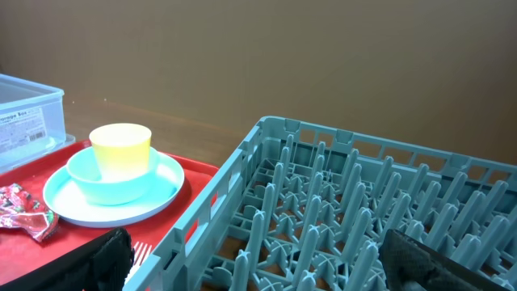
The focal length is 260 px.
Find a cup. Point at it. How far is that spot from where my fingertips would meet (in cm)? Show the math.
Where the fingertips would meet: at (255, 240), depth ≈ 9.5 cm
Cup: at (121, 140), depth ≈ 36.6 cm
Ahead = object depth - fingertip depth = 36.6 - 9.5 = 27.1 cm
Right of the fingertips ≈ -18.8 cm
Down from the fingertips ≈ -4.1 cm
Distance = sqrt(ahead^2 + right^2 + down^2) = sqrt(27.1^2 + (-18.8)^2 + (-4.1)^2) = 33.2 cm
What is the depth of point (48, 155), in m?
0.432
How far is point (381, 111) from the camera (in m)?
0.542
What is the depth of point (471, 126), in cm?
50.5
